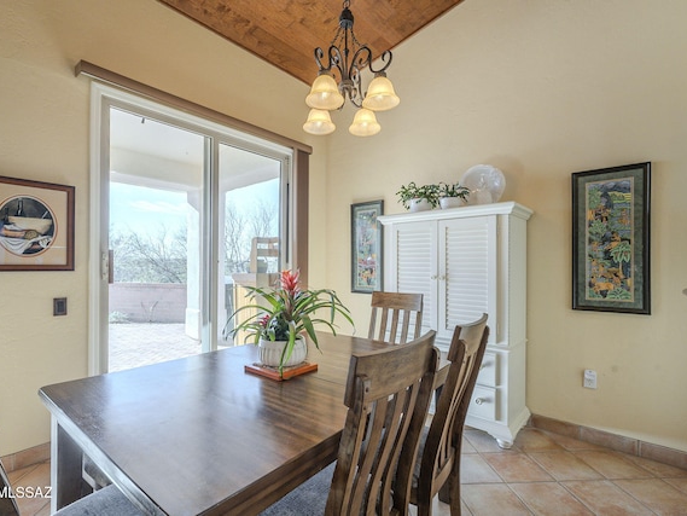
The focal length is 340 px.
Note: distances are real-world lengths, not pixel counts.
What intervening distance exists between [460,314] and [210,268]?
2038 mm

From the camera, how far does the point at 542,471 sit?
2.08 meters

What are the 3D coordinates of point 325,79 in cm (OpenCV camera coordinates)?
(-9, -86, 165)

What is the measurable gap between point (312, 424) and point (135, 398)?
2.08 feet

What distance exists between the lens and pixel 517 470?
2.08 m

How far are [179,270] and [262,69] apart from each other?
2010 millimetres

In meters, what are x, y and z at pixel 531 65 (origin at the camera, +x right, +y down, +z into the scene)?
(1.44, -1.48, 2.68)

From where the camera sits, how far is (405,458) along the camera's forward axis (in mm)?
1034

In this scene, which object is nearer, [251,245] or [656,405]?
[656,405]

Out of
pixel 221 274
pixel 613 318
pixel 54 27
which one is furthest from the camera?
pixel 221 274

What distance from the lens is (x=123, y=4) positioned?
2275 mm

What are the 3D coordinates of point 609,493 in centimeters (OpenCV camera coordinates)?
(142, 127, 189)

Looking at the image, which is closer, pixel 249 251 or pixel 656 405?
pixel 656 405

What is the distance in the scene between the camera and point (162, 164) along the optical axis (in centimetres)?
267

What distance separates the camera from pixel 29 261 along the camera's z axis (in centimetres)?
189

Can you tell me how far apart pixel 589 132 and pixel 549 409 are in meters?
2.01

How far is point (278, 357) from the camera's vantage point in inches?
56.1

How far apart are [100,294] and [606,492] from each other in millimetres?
3178

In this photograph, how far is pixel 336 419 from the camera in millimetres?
1038

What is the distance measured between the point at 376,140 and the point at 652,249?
93.6 inches

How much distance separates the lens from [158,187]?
2.61m

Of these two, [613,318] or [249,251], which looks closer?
[613,318]

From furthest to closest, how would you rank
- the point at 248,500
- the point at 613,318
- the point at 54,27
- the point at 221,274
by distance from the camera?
the point at 221,274 → the point at 613,318 → the point at 54,27 → the point at 248,500
